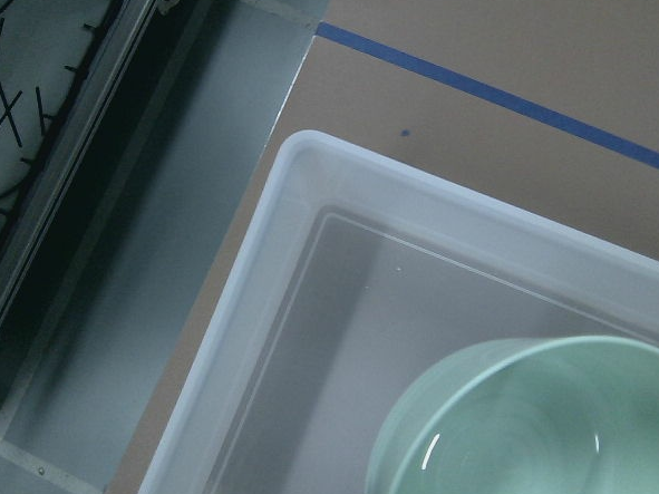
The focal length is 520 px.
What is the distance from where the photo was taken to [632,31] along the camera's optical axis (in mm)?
332

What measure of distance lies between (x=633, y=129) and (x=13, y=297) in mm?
1198

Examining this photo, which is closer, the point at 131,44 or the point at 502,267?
the point at 502,267

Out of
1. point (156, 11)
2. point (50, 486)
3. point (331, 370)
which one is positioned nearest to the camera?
point (331, 370)

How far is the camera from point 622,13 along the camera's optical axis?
33.4 centimetres

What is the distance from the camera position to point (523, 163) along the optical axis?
0.327 meters

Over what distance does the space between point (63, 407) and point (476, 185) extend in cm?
111.3

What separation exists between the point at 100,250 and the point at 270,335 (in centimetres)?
96.5

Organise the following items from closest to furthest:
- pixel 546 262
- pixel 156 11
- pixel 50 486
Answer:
pixel 546 262, pixel 50 486, pixel 156 11

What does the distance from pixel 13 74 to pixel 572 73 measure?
3.750 feet

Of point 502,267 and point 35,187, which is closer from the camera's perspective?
point 502,267

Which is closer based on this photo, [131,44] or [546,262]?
[546,262]

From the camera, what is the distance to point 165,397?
0.322 metres

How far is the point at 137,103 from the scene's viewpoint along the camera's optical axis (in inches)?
47.55

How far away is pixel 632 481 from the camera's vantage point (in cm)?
20.1

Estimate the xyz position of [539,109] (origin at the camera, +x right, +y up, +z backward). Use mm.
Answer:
(134, 87, -330)

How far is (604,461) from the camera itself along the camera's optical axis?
208 mm

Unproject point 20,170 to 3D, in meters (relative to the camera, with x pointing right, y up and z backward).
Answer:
(-0.653, 0.163, -1.105)

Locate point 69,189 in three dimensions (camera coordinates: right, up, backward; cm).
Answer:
(-58.9, 13.2, -118.6)

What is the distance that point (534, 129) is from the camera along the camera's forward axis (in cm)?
32.9

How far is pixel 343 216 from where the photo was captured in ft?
1.081

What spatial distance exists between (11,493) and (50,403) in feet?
0.684

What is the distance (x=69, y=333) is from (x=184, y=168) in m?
0.442
